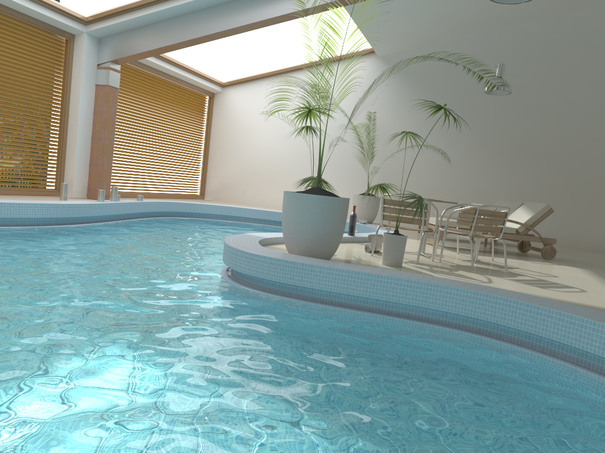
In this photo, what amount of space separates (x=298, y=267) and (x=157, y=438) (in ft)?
8.49

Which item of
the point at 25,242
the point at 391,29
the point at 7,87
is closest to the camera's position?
the point at 25,242

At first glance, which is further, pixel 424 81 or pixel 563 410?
pixel 424 81

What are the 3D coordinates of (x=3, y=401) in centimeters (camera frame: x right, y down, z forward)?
(-118, 69, 207)

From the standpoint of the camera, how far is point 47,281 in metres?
4.16

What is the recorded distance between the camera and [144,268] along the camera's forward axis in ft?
16.8

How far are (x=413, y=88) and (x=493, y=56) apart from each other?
1943 mm

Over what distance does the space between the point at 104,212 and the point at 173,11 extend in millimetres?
3727

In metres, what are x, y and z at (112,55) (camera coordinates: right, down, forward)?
(-3.57, -3.21, 9.84)

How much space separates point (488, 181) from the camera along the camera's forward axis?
12.5 m

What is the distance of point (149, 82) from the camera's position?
12.3 metres

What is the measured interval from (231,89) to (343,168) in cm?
393

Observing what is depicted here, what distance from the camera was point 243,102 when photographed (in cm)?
1443

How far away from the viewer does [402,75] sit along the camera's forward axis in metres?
13.0

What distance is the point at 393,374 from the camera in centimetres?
289

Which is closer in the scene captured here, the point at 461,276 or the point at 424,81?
the point at 461,276

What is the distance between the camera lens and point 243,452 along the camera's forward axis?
1884 millimetres

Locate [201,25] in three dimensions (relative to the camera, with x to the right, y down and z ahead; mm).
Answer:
(-1773, -3551, 9221)

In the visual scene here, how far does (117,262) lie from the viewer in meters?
5.27

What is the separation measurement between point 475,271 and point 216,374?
12.8 ft

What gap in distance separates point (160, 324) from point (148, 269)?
6.06 feet

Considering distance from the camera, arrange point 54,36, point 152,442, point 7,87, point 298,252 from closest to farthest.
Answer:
point 152,442, point 298,252, point 7,87, point 54,36

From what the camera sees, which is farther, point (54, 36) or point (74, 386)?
point (54, 36)
